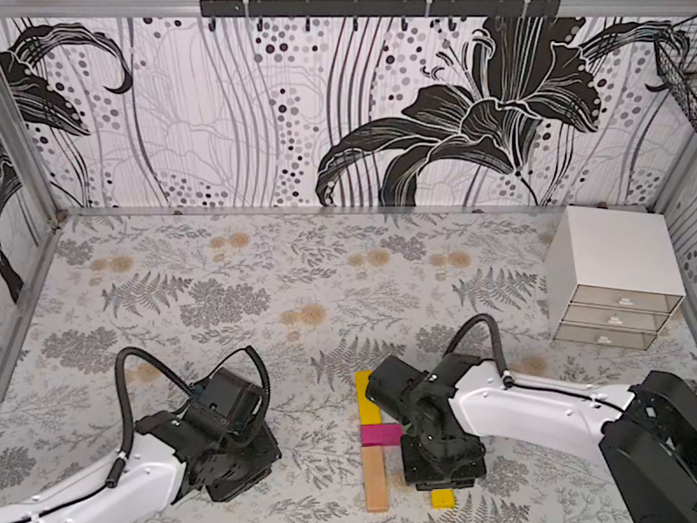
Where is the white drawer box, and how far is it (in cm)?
(616, 287), 92.2 cm
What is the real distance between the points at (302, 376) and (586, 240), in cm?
49.1
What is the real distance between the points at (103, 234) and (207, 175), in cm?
22.4
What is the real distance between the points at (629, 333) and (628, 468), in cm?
57.5
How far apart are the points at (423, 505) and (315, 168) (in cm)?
62.9
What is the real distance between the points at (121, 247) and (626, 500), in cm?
94.4
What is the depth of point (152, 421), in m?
0.64
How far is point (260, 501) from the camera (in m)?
0.88
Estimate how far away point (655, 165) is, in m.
1.20
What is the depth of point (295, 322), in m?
1.07
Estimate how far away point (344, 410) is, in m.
0.97
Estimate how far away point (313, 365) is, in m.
1.02
